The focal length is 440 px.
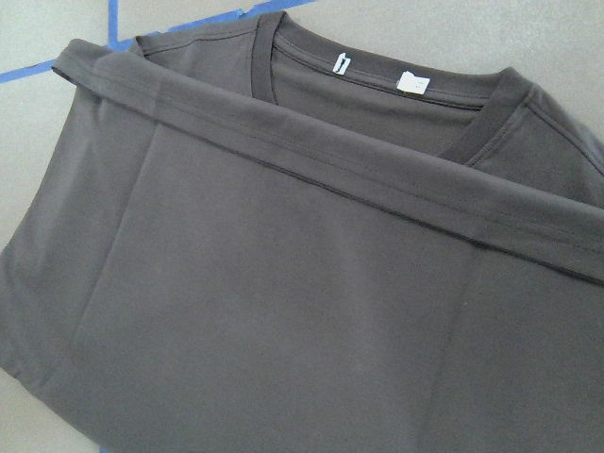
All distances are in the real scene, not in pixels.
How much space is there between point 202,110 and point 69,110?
0.136 metres

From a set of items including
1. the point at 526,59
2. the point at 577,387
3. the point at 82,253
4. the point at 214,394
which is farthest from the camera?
the point at 82,253

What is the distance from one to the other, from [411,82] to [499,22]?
67 mm

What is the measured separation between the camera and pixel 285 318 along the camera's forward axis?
304 millimetres

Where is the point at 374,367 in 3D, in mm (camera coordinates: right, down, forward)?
(46, 92, 282)

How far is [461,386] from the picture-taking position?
26.6cm

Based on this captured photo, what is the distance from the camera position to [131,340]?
1.092ft

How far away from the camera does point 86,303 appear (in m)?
0.350

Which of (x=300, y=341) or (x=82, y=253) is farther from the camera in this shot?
(x=82, y=253)

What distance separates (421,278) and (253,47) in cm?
21.4

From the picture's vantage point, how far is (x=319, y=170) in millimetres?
311

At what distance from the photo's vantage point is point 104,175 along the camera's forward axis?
362mm

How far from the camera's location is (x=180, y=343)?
0.320m

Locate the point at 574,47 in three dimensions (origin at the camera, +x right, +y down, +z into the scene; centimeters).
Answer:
(16.9, -11.1, 27.1)

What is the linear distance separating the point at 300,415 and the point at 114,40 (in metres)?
0.346

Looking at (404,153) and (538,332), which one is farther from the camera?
(404,153)

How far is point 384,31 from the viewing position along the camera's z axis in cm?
31.0

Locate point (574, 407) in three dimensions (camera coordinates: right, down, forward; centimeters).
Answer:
(15.4, 10.4, 24.7)

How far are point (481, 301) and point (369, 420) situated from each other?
0.338 feet

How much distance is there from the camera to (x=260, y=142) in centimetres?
32.4

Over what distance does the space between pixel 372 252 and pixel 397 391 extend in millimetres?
89

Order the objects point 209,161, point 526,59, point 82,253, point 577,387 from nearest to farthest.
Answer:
point 577,387 → point 526,59 → point 209,161 → point 82,253

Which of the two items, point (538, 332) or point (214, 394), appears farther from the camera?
point (214, 394)
